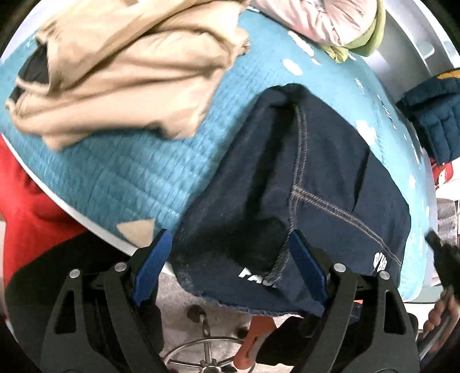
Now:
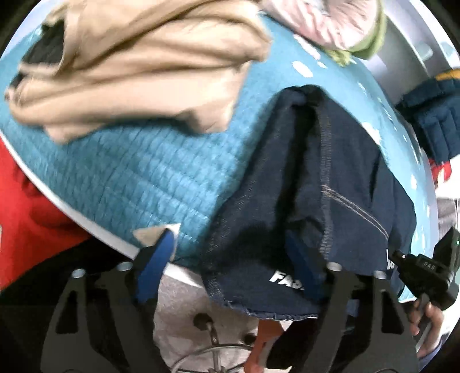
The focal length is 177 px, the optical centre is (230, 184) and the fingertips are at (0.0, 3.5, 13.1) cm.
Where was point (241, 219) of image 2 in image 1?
[208, 217]
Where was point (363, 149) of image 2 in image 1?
[349, 149]
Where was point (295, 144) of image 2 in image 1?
[271, 145]
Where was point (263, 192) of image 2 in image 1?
[232, 192]
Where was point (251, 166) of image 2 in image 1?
[221, 168]
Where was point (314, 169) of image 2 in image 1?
[286, 170]
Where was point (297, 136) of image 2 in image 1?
[274, 137]
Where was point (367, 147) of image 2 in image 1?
[354, 147]
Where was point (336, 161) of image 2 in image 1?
[314, 161]
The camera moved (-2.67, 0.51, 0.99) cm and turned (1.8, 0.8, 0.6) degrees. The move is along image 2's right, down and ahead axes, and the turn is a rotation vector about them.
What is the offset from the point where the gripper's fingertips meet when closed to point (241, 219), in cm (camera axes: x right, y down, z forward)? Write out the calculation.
Match in image 1: (208, 217)
Lens distortion: small
Without the rotation = (208, 217) rotated by (-1.8, -0.8, -0.6) degrees = (206, 223)
Parallax in x = 206 - 241 = -35 px
Pixels from centre = 206 - 230 = -24 px
Depth = (focal length * move right - pixels from centre * move ahead) / parallax = (177 * (-2.67) - (-24) * 0.99) / (-35) = (-472.59 - (-23.76)) / (-35) = -448.83 / (-35) = 12.8 cm
Right of the camera = (x - centre x) * depth / focal length = (241 - 230) * 12.8 / 177 = 0.8 cm
Down from the camera = (y - centre y) * depth / focal length = (219 - 184) * 12.8 / 177 = 2.5 cm
Offset = (right, down, depth) - fingertips = (0.8, 2.5, 12.8) - (0.0, 3.5, 13.1) = (0.8, -1.0, -0.3) cm
Would closing now pinch that exact spot? yes
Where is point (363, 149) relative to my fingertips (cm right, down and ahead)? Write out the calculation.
Match in image 1: (349, 149)
Lens distortion: too large to triangulate
Depth ≈ 17.5 cm
Right of the camera ≈ 17.1 cm
Down from the camera ≈ -4.5 cm
Offset = (right, down, depth) - fingertips = (17.1, -4.5, 17.5) - (0.0, 3.5, 13.1) = (17.1, -8.0, 4.4) cm
Would closing now pinch that exact spot? no
